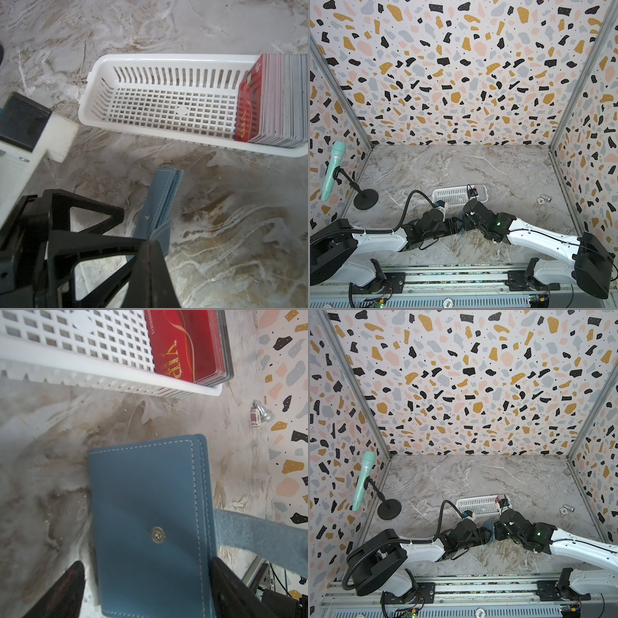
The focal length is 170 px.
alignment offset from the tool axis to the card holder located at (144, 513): 0.1 cm to the left, then 2.2 cm up
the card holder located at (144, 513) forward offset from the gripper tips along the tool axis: 1.9 cm
